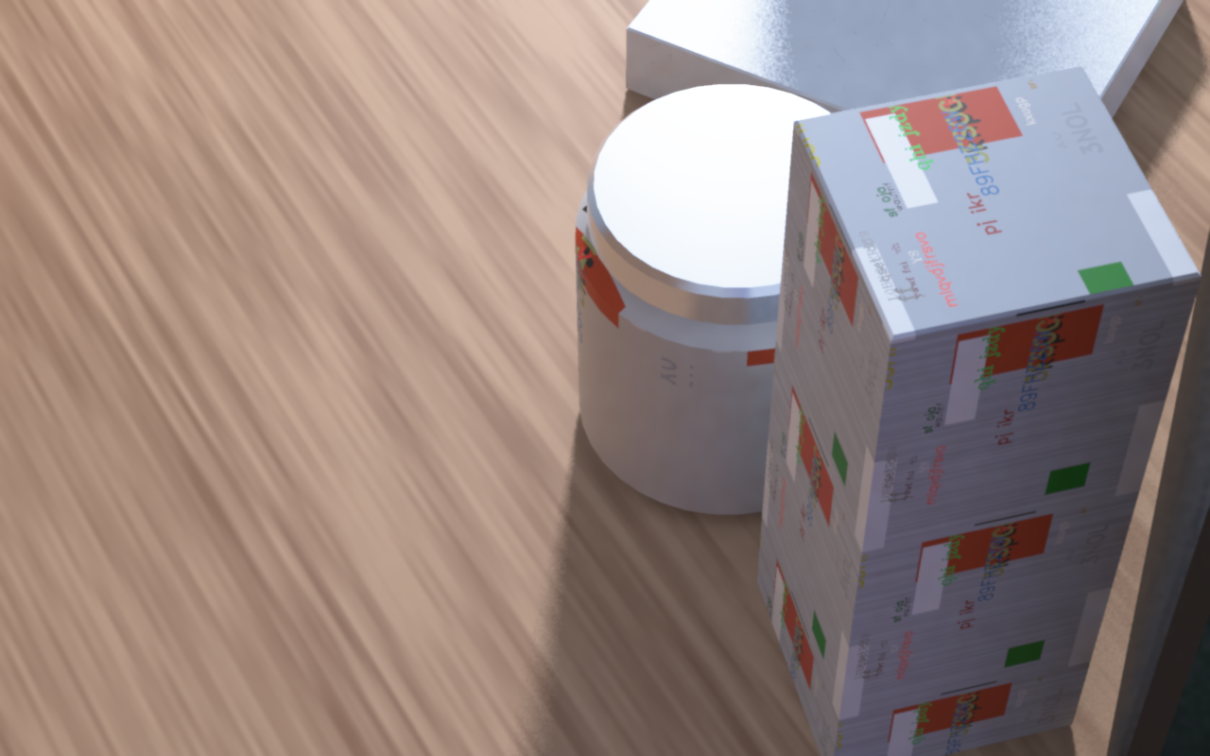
Q1. Say how far the box at pixel (960, 408) is from the jar at pixel (685, 293). (Unit: cm)
A1. roughly 12.3 cm

Q2. What's the range from the camera to the box at pixel (960, 408) (cm)?
A2. roughly 52.1 cm

Q3. Could you estimate how much farther the surface at (1180, 39) is from the camera than the surface at (592, 676) (cm)?
A3. roughly 16.7 cm

